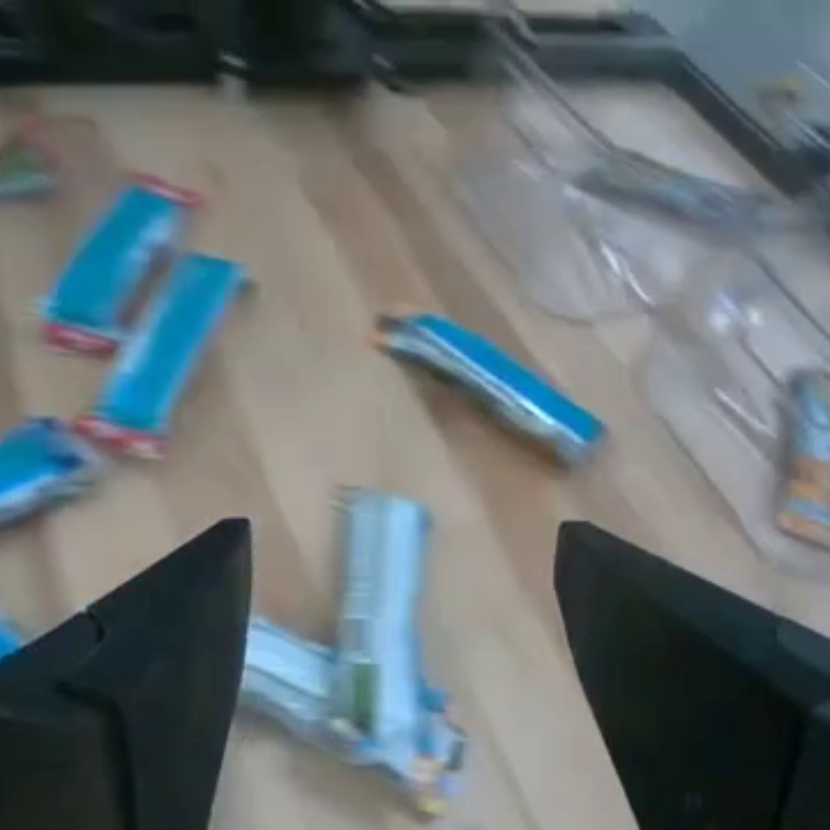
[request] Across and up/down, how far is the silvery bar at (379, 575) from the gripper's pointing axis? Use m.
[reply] Right 0.005m, down 0.098m.
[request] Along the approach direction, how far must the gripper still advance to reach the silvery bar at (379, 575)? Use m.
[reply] Approx. 0.148m.
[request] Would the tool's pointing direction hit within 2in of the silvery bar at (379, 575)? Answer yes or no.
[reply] no
